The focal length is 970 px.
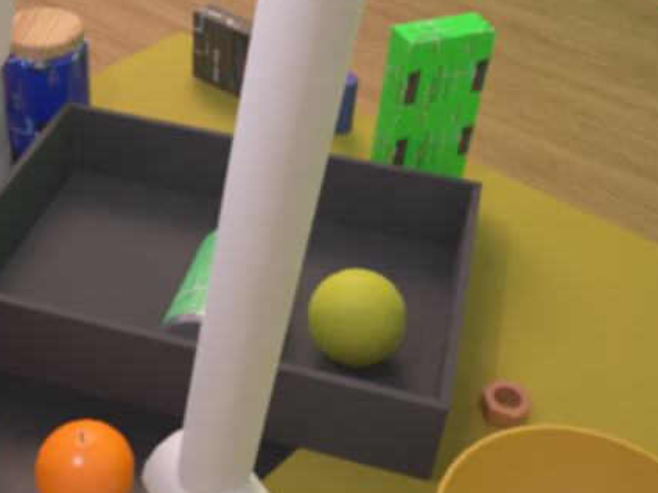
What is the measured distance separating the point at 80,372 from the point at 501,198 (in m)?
0.452

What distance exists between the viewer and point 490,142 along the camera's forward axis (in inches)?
97.83

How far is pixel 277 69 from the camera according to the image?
1.222 feet

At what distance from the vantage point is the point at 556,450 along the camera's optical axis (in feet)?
2.144

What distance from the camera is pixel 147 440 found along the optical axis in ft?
2.231

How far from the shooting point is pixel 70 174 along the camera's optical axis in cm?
90.0

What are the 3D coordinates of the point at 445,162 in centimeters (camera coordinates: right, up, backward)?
(10.9, 8.0, -92.7)

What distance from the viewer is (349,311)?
2.321 feet

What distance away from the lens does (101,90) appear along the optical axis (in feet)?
3.374

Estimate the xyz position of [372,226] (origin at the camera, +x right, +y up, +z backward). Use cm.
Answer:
(3.8, 1.8, -87.8)

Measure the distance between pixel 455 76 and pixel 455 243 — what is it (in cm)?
14.7

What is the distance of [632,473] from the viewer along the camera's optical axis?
64.7 centimetres

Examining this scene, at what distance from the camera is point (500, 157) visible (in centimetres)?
243.5

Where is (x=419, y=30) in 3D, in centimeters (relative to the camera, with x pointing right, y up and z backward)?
(7.7, 18.6, -83.6)
